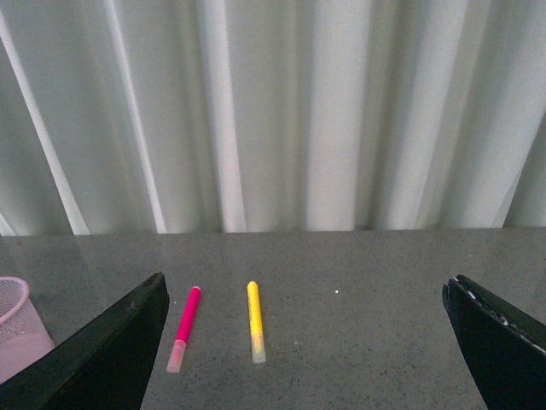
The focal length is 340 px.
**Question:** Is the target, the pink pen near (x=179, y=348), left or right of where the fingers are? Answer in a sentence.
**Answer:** To line up with the pink pen near (x=179, y=348), the gripper must shift left.

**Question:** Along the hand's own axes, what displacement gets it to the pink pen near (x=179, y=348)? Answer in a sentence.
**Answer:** Measured from the fingertips in the gripper frame, the pink pen near (x=179, y=348) lies 12.4 cm to the left, 28.7 cm down and 19.9 cm forward.

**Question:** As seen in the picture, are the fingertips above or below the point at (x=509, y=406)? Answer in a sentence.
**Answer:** In the picture, the fingertips are above the point at (x=509, y=406).

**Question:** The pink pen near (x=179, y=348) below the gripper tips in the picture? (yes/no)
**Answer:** Yes.

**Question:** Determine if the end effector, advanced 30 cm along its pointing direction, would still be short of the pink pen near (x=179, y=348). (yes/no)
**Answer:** No

